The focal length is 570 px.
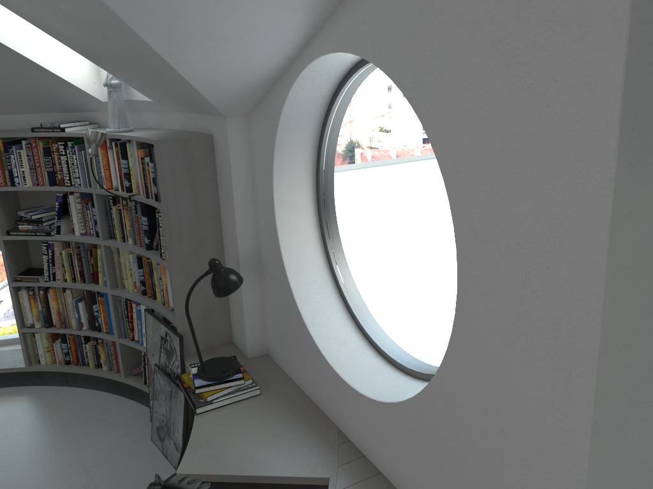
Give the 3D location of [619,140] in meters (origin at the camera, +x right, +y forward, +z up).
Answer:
(0.64, 1.23, 0.19)

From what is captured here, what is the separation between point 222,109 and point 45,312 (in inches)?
102

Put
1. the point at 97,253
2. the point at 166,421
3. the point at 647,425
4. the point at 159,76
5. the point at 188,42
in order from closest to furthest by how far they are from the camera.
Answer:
the point at 647,425, the point at 188,42, the point at 159,76, the point at 166,421, the point at 97,253

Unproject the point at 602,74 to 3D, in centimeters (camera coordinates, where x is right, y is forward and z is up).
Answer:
(60, 124, 34)

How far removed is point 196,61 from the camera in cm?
232

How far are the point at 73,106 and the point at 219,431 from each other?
271 cm

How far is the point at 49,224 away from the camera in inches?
170

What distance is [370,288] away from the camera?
63.1 ft

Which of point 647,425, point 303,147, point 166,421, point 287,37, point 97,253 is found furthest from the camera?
point 97,253

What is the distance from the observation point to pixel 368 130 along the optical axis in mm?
29212

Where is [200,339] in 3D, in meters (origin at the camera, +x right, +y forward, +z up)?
(-0.80, 3.61, -0.72)

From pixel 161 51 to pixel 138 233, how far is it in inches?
76.3

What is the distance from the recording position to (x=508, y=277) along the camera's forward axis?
159 centimetres

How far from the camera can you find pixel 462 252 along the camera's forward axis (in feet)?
5.73

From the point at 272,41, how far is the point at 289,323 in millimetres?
1536

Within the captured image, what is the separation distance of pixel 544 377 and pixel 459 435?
1.67ft

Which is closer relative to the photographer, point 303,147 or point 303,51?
point 303,51

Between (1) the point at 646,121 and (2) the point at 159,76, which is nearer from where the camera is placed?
(1) the point at 646,121

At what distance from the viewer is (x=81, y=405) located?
4333 mm

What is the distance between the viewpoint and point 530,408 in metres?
1.60

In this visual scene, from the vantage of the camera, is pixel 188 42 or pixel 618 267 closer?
pixel 618 267

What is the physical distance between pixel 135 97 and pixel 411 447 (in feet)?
9.30

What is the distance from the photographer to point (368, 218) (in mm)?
20378
